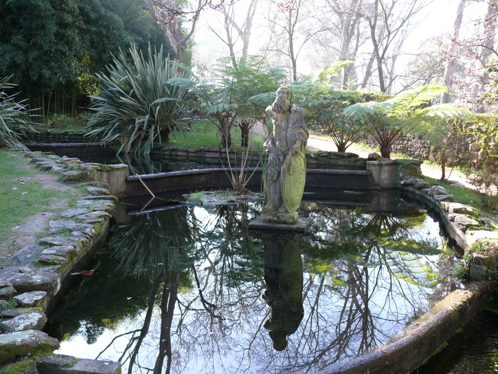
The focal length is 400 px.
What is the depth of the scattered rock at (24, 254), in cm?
406.2
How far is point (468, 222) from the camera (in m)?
5.641
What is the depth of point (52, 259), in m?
3.982
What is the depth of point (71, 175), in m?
7.641
